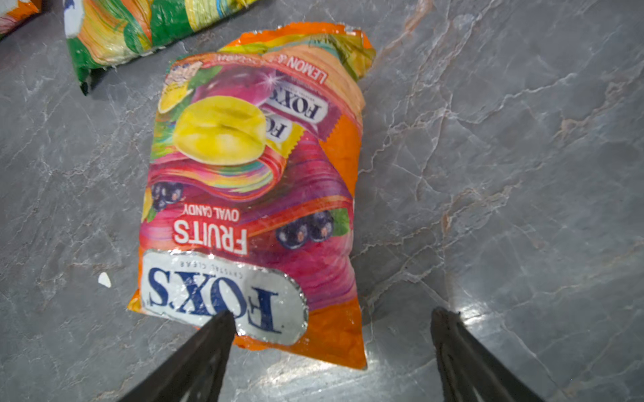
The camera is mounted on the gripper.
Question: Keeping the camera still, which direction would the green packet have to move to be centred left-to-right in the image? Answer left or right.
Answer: Right.

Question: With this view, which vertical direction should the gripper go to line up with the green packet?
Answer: Up.

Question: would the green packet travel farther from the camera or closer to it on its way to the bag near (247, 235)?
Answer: Closer.

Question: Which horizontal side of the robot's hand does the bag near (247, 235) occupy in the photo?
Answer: Left.

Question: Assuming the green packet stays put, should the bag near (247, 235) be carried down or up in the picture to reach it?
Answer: Up.

